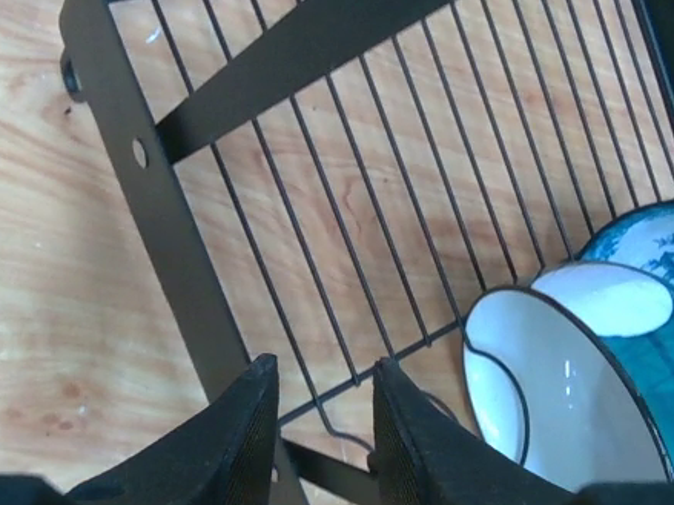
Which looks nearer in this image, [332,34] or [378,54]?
[332,34]

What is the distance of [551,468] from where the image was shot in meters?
0.231

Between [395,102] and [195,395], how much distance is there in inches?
5.93

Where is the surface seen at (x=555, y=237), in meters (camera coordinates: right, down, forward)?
(0.109, -0.007, 0.334)

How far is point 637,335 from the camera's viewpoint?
0.660 ft

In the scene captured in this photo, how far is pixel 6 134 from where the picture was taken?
21.6 cm

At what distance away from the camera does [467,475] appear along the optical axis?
0.268 feet

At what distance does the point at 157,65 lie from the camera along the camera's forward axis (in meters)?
0.244

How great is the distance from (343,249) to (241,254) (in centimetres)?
4.4

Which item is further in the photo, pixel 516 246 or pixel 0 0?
pixel 516 246

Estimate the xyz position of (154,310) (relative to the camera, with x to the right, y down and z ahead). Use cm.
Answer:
(-6.5, 2.1, 23.4)

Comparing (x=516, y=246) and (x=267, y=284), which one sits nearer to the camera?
(x=267, y=284)

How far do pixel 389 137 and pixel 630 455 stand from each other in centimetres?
15.8

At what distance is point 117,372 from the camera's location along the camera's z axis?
22.5 cm

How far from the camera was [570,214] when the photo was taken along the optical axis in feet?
1.117

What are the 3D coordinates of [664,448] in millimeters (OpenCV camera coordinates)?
(92, 56, 185)

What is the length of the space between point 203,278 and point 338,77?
13.0 centimetres

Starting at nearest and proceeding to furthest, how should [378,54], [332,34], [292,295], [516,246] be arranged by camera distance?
1. [332,34]
2. [292,295]
3. [378,54]
4. [516,246]

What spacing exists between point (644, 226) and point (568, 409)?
74 mm

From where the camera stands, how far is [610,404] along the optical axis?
0.203 m

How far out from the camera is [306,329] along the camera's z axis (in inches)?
10.29

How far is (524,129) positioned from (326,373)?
0.159 m

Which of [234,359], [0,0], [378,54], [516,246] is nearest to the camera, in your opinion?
[234,359]
